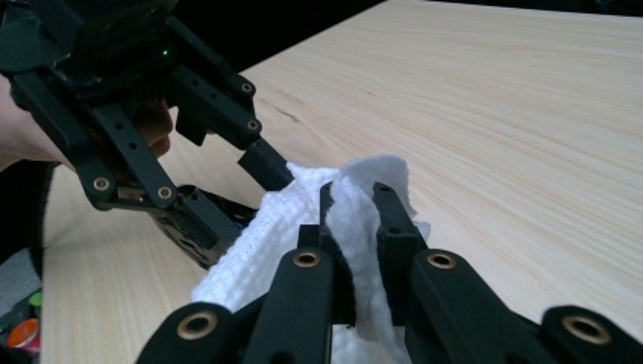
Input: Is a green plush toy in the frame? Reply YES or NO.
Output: NO
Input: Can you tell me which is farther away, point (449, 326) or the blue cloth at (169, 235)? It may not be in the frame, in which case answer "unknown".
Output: unknown
Input: Looking at this photo, what's the depth of the white wipe at (334, 208) (centimetres)? Roughly is fine. Don't use digits. It may not be in the frame, in which case answer "unknown".
Output: eight centimetres
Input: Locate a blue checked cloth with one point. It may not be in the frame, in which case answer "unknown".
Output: unknown
